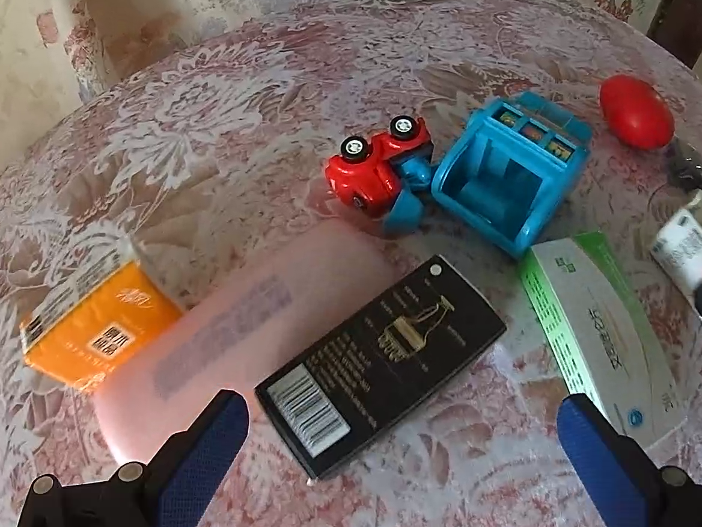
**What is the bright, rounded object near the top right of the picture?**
A red egg-shaped object

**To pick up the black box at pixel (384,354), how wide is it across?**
About 1.5 inches, judging by the image.

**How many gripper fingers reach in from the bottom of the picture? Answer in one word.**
Two

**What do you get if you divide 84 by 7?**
Twelve

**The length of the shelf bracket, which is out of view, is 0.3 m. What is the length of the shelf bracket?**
The shelf bracket is 0.3 m long.

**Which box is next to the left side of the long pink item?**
The orange box

